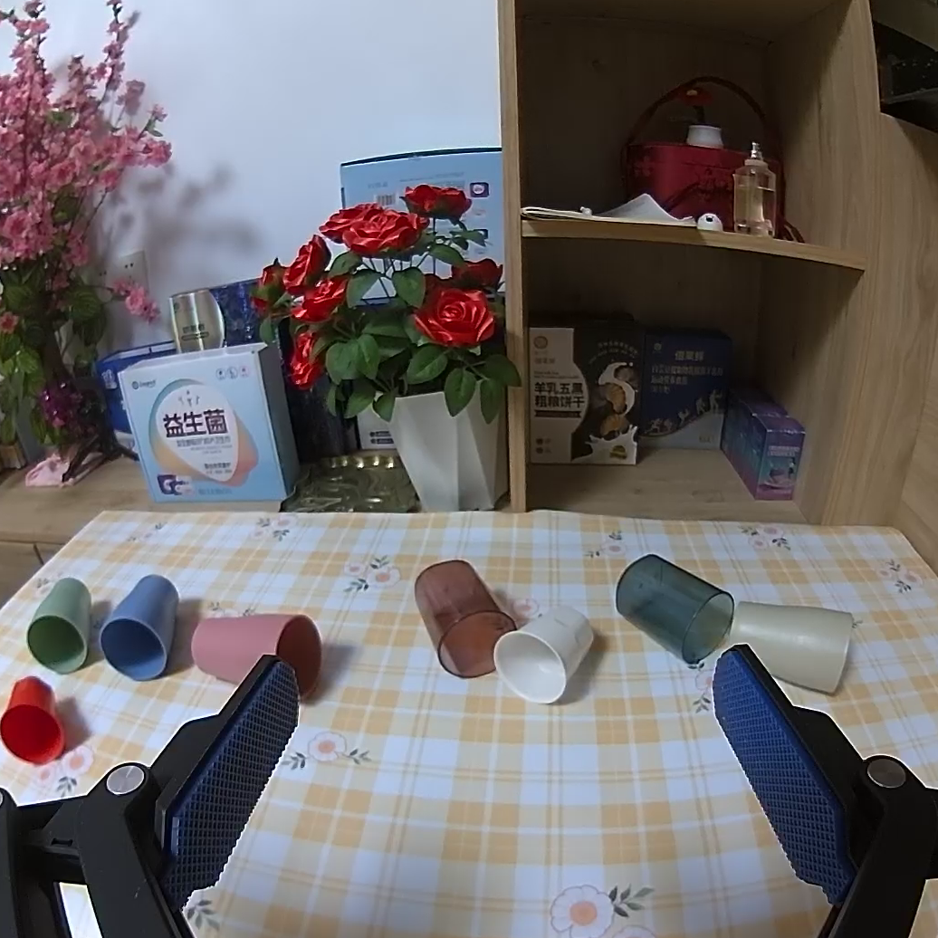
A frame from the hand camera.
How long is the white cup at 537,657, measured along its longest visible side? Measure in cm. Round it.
Around 8 centimeters.
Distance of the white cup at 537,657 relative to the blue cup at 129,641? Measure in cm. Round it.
Around 40 centimeters.
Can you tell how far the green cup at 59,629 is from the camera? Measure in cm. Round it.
Around 45 centimeters.
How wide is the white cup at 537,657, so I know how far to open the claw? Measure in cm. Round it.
Around 6 centimeters.
